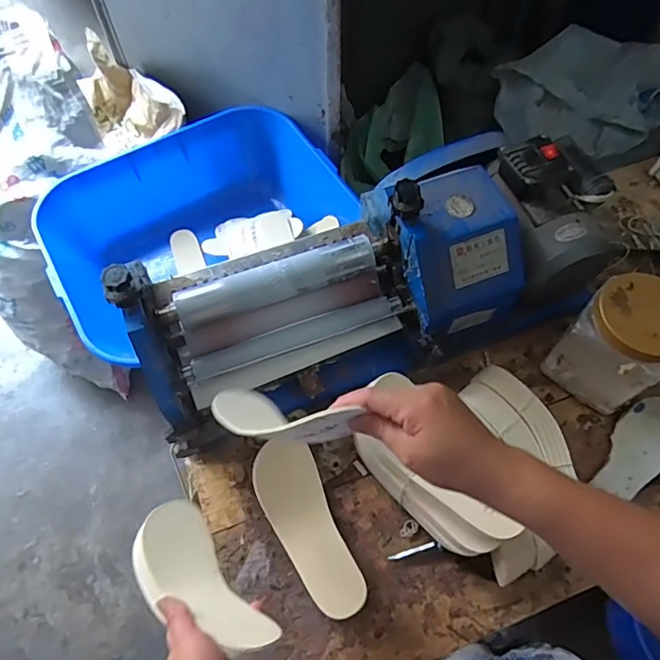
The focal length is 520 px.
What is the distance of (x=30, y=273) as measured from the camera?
126.1 cm

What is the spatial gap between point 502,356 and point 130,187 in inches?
35.56

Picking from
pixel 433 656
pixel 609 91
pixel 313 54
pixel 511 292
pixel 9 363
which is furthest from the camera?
pixel 9 363

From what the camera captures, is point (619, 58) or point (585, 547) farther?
point (619, 58)

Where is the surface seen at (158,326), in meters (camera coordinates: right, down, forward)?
(-0.212, -0.005, 0.638)

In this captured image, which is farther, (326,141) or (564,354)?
(326,141)

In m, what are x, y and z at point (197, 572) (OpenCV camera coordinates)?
(-0.140, 0.255, 0.546)

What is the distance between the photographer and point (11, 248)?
124.0cm

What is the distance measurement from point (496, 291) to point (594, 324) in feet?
0.42

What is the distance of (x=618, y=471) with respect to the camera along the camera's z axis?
2.330ft

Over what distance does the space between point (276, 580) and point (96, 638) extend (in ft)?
2.87

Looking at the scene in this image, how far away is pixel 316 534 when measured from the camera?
0.65 metres

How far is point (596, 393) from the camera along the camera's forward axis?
0.74m

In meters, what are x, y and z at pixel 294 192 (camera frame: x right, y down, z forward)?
(-0.087, -0.336, 1.267)

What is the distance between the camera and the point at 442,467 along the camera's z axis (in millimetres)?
370

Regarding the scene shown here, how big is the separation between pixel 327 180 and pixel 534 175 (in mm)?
533

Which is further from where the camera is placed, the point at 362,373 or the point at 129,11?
the point at 129,11

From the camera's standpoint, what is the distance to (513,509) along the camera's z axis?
0.36 m

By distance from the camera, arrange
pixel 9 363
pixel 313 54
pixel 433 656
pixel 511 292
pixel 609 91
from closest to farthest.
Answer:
pixel 433 656
pixel 511 292
pixel 313 54
pixel 609 91
pixel 9 363

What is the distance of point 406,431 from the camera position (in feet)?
1.25

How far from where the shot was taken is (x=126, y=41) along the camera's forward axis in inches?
50.41

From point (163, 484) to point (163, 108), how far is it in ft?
3.26

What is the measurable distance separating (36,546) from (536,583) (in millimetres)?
1258
